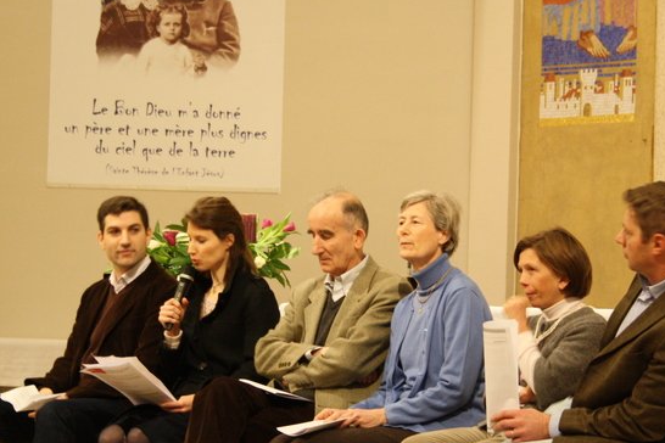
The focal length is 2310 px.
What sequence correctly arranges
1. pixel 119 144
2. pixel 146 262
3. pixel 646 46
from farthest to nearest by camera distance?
1. pixel 119 144
2. pixel 646 46
3. pixel 146 262

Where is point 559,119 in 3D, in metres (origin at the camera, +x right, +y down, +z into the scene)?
(1.20, -0.54, 12.26)

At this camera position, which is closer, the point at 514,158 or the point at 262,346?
the point at 262,346

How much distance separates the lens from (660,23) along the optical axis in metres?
11.3

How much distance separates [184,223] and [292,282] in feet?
17.5

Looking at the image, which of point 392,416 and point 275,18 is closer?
point 392,416

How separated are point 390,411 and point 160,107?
7564 mm

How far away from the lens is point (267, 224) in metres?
9.26

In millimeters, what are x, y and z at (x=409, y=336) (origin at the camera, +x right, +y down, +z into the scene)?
(234, 349, 7009)

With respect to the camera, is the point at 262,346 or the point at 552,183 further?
the point at 552,183

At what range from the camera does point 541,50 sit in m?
12.6

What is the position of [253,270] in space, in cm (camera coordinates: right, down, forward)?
(-28, 17, 816)

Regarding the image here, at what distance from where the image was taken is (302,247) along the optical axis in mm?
14034

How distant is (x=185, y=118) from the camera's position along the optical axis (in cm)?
1419

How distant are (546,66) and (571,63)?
32cm

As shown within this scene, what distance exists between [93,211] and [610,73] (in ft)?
12.6

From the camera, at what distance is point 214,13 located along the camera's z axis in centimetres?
1422

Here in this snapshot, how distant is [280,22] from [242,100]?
532 mm

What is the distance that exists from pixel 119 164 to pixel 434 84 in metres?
1.98

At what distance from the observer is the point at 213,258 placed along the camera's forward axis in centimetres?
804

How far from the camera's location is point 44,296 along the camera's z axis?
46.8 feet

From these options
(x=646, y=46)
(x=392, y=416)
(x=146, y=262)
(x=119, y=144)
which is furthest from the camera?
(x=119, y=144)

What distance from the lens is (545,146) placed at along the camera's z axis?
12446mm
